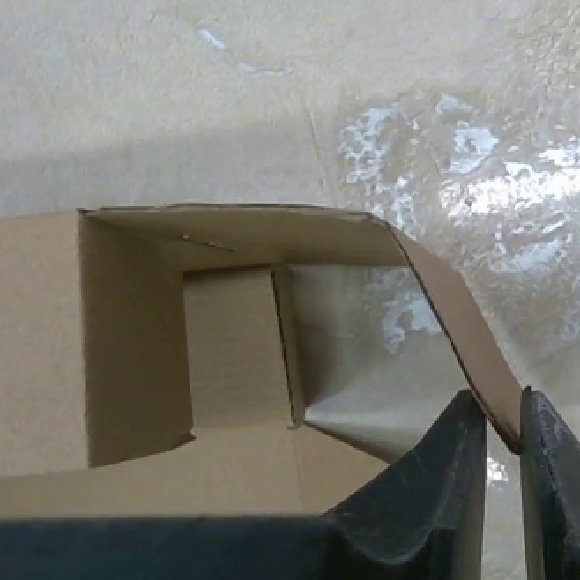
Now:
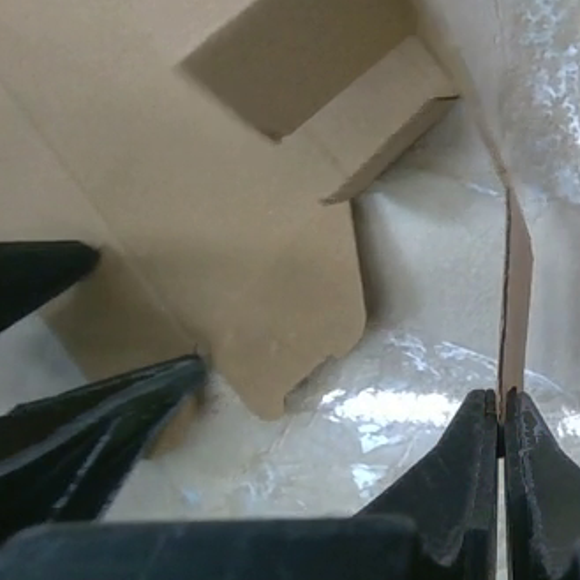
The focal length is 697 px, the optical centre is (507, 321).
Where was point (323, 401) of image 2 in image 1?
out of view
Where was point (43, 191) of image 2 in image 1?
out of view
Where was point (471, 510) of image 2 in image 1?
on the gripper
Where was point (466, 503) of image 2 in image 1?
on the gripper
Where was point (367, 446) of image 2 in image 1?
out of view
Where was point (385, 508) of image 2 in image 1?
on the gripper
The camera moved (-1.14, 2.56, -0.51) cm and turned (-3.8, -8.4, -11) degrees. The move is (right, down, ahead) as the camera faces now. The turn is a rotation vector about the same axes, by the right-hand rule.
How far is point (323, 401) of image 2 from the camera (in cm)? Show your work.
Match in image 1: out of view, so can't triangulate
Depth by eye ≈ 25.2 cm
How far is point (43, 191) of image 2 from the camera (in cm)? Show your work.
Match in image 1: out of view, so can't triangulate
Depth by eye ≈ 26.9 cm
